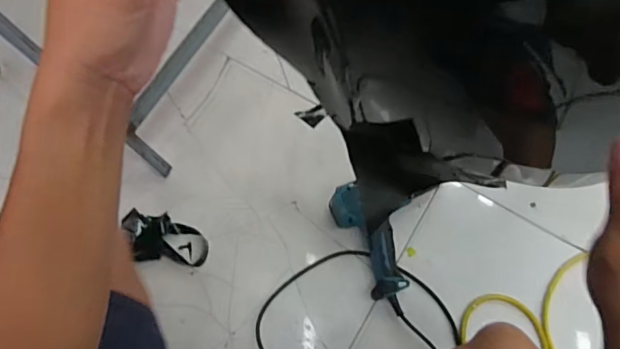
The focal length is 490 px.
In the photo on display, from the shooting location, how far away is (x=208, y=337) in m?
0.791

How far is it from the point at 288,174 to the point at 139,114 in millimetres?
284

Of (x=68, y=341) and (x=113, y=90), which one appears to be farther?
(x=68, y=341)

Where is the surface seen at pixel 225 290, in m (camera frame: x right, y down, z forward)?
(-0.145, 0.199, 0.833)

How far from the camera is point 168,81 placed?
0.869 meters

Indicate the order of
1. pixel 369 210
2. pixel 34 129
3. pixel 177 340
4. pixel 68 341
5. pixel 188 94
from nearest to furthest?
pixel 34 129
pixel 68 341
pixel 369 210
pixel 177 340
pixel 188 94

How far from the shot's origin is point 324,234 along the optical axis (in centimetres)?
88.2

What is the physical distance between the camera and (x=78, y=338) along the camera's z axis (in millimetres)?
289

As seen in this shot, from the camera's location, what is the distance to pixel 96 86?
24.0cm

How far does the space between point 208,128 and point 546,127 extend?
0.679 meters

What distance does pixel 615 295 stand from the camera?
0.813 feet

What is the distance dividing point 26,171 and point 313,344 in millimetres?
641

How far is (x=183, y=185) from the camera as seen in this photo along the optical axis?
911 mm

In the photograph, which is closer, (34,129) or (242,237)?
(34,129)

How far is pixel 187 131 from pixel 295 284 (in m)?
0.366

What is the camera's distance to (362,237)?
2.887ft

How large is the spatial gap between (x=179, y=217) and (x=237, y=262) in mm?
135

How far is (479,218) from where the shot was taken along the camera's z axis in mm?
885

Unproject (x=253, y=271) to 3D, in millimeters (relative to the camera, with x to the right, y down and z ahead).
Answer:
(-99, 169, 849)

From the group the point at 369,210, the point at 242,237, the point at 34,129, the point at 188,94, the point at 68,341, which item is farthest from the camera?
the point at 188,94

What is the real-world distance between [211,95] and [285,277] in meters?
0.399

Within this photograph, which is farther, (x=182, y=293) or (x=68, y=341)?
(x=182, y=293)

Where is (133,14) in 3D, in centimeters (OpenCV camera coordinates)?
(-8.1, -7.3, 22.3)
